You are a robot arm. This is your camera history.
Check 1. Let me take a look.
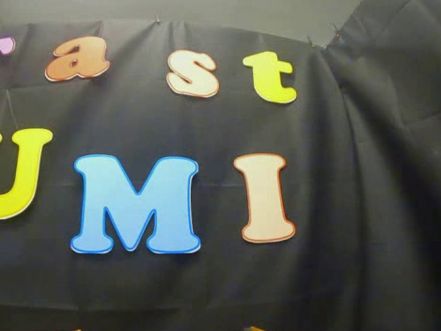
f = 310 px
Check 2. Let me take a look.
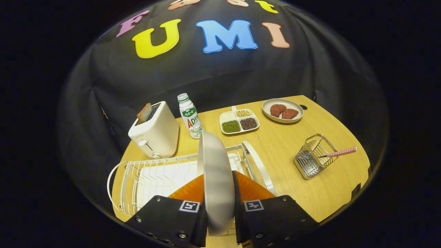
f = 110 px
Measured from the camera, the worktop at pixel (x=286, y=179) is 23.1 cm away.
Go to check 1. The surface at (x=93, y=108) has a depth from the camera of 84.2 cm.
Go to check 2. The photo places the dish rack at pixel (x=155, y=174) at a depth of 31.0 cm.
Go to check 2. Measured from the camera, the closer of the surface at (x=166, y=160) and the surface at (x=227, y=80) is the surface at (x=166, y=160).
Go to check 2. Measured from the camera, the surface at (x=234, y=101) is 71.8 cm away.
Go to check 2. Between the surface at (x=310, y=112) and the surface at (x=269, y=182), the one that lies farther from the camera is the surface at (x=310, y=112).
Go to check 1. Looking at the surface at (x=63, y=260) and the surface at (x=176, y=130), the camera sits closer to the surface at (x=63, y=260).
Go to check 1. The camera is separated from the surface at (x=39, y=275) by 63.3 cm.
